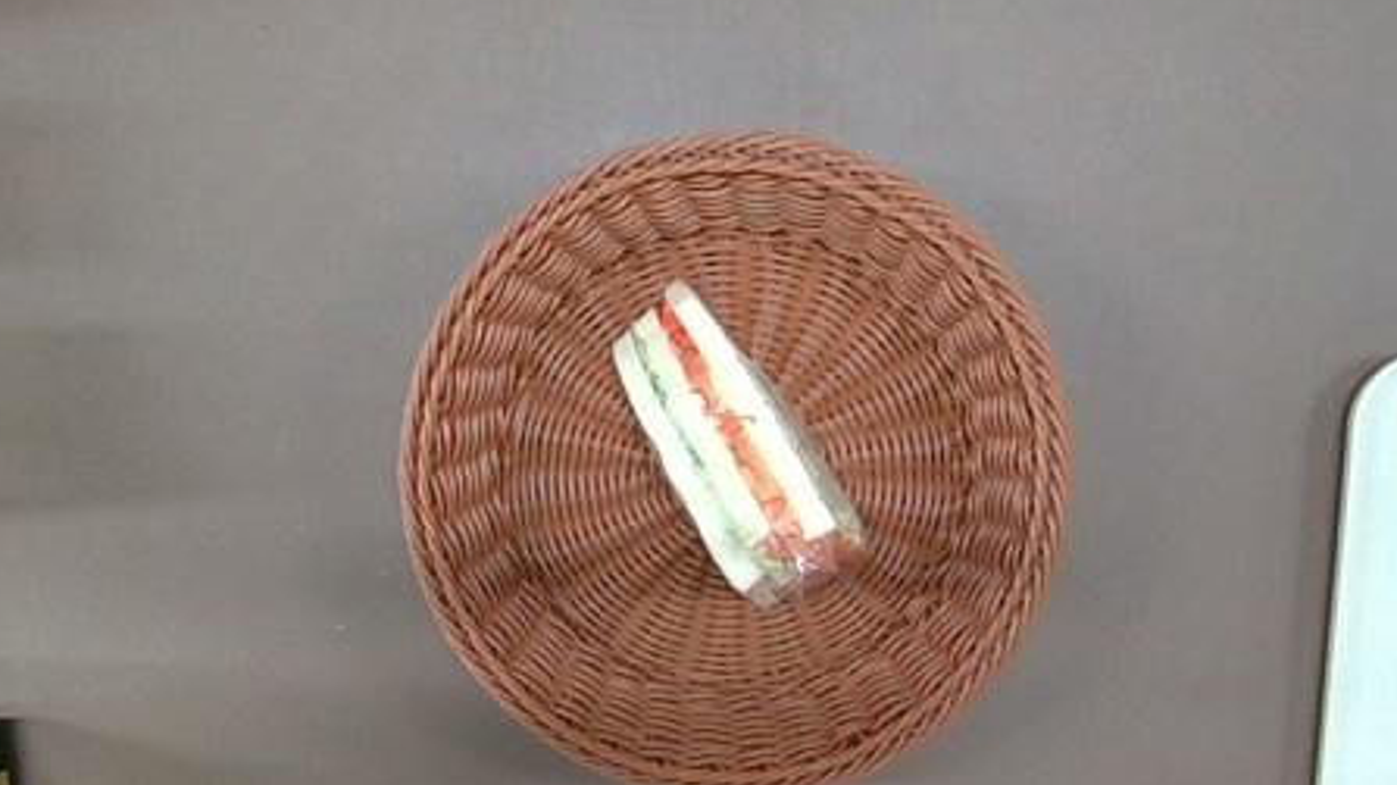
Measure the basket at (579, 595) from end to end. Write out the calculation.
Actual span ≈ 29.2 cm
Opposite edges: (500, 701), (971, 230)
Span in the image = √((971 - 500)² + (701 - 230)²) = 666 px
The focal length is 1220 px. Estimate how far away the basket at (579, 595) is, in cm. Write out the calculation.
Distance from the camera = focal length · actual span / span in the image = 1220 · 29.2 / 666 = 53.5 cm
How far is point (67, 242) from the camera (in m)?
0.564
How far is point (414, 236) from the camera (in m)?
0.563
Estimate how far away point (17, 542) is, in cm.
59.4
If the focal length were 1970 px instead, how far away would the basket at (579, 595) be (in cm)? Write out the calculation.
Distance from the camera = focal length · actual span / span in the image = 1970 · 29.2 / 666 = 86.4 cm
